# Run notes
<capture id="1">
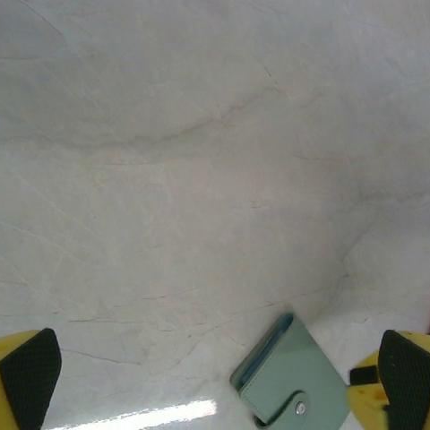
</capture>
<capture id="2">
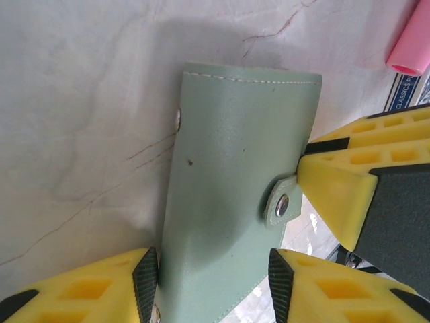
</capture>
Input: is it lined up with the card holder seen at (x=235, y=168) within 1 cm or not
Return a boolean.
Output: false
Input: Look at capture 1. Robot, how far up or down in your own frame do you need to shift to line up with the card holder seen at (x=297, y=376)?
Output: Estimate: 17.0 cm down.
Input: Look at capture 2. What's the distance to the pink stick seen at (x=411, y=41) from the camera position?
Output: Its depth is about 16.0 cm.
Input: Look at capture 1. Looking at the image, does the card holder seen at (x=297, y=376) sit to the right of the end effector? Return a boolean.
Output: true
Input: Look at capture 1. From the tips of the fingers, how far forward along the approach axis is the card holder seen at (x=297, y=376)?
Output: Looks like 13.0 cm.
